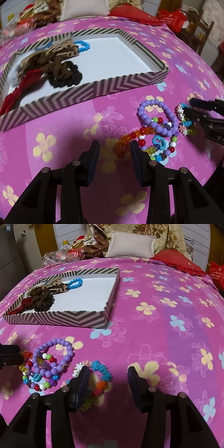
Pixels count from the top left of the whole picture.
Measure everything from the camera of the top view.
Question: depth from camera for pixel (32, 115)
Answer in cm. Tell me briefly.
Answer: The camera is separated from pixel (32, 115) by 12.0 centimeters.

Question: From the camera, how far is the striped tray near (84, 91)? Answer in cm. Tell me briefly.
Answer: In camera coordinates, the striped tray near (84, 91) has a depth of 13.2 centimeters.

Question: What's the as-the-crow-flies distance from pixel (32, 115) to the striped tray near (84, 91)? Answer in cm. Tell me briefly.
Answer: The distance of pixel (32, 115) from the striped tray near (84, 91) is about 8.4 centimeters.

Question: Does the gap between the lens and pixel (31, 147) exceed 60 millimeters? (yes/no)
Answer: yes

